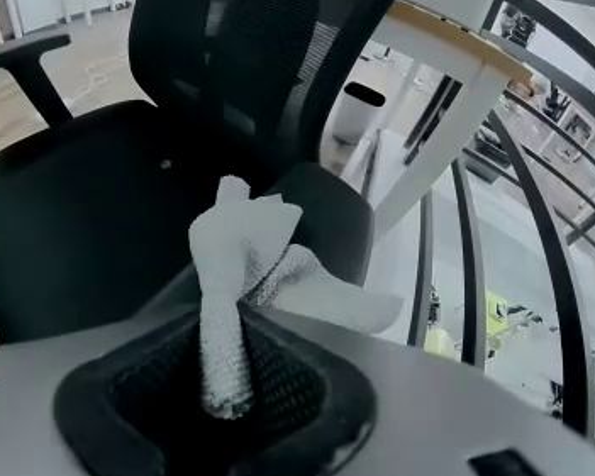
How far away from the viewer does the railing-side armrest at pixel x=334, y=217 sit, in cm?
16.9 cm.
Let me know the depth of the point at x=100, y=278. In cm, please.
25.4 cm.
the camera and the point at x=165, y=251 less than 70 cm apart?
Yes.
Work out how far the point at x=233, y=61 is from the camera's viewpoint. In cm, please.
29.5 cm.
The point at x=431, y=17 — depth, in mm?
284 mm.
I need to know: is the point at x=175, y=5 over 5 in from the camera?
Yes.
